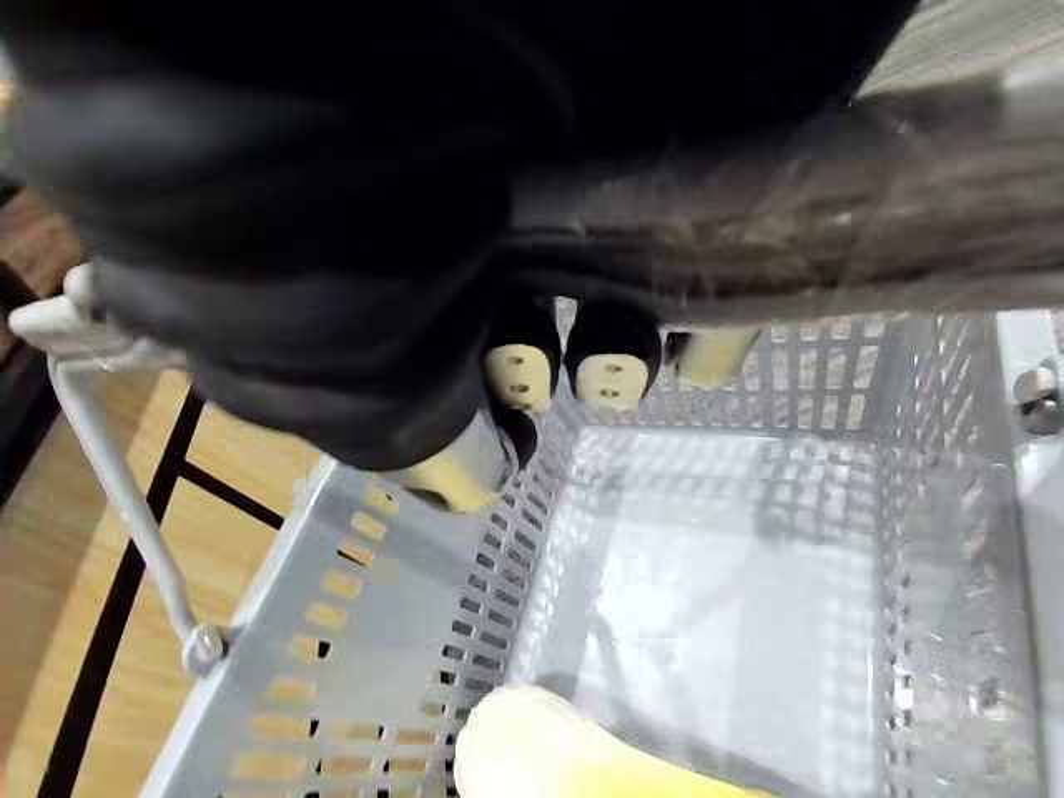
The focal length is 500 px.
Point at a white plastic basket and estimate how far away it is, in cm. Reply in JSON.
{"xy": [767, 572], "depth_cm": 32.2}
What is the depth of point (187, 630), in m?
0.190
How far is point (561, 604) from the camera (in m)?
0.347
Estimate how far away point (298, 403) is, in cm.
6.8
